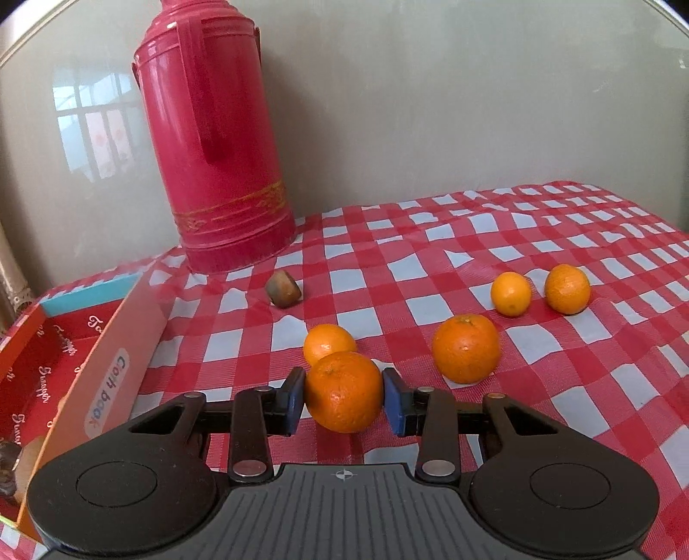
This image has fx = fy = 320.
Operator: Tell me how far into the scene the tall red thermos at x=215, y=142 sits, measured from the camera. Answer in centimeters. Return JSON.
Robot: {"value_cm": 27.0}
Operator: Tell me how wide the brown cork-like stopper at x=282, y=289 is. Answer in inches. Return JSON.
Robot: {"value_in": 1.2}
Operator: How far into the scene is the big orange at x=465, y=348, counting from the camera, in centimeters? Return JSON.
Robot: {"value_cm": 16.4}
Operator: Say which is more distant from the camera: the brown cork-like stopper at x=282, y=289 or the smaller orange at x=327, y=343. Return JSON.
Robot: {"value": "brown cork-like stopper"}
